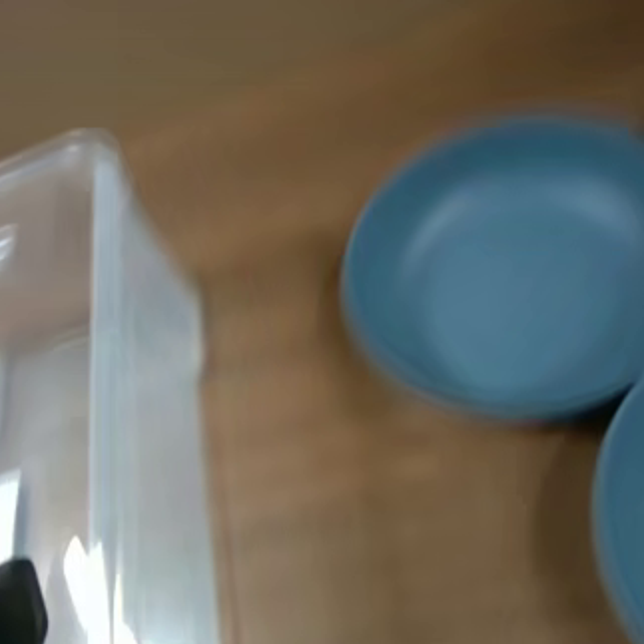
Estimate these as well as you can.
hand lateral shift for the blue bowl seen at (529,266) ... Right 0.096 m.
the blue bowl seen at (529,266) ahead of fingertips along the gripper's axis ... 0.308 m.
